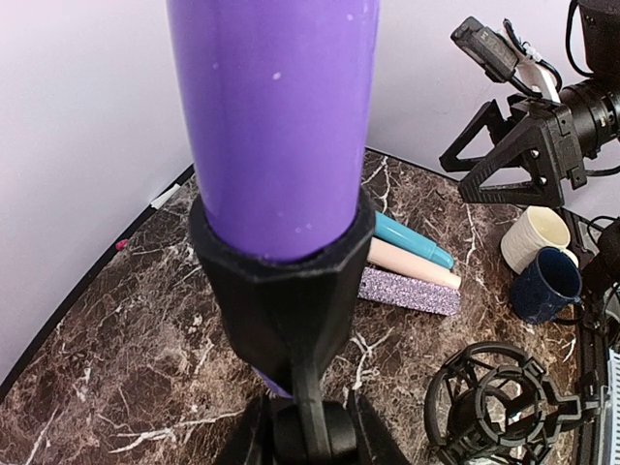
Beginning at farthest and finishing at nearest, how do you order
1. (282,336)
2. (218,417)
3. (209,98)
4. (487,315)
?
(487,315), (218,417), (282,336), (209,98)

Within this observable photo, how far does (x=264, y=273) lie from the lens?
0.07 meters

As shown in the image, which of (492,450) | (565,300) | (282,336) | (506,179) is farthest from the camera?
(506,179)

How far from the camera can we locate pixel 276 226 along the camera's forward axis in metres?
0.06

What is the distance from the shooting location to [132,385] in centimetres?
31.8

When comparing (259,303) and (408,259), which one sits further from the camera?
(408,259)

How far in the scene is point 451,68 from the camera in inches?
20.66

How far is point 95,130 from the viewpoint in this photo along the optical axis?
362 mm

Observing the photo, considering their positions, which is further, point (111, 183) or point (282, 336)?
point (111, 183)

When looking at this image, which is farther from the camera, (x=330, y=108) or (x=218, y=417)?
(x=218, y=417)

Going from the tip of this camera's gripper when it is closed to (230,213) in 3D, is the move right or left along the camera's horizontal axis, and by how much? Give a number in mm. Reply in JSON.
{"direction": "left", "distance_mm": 16}

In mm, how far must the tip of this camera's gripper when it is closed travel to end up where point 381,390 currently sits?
291

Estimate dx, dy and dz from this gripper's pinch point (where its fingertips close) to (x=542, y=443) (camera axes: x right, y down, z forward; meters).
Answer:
(0.147, 0.076, 0.046)

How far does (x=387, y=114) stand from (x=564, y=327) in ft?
1.73

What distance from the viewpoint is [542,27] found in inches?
15.28

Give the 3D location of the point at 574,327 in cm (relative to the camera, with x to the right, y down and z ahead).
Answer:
(44.0, 15.2, 39.4)

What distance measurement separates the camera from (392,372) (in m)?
0.36

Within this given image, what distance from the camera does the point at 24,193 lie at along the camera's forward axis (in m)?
0.29

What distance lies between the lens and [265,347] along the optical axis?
7.8cm

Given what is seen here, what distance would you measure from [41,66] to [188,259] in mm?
314

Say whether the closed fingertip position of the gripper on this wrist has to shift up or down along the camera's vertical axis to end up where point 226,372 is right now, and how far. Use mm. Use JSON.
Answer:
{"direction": "down", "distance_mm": 101}

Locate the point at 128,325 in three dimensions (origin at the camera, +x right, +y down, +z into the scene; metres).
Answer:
(-0.216, 0.115, 0.366)

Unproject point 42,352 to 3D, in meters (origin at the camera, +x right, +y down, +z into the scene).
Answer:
(-0.336, 0.153, 0.320)

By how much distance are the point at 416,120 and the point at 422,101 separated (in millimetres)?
47

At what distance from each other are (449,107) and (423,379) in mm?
502

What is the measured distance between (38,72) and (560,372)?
0.76 metres

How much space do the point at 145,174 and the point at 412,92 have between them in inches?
20.30
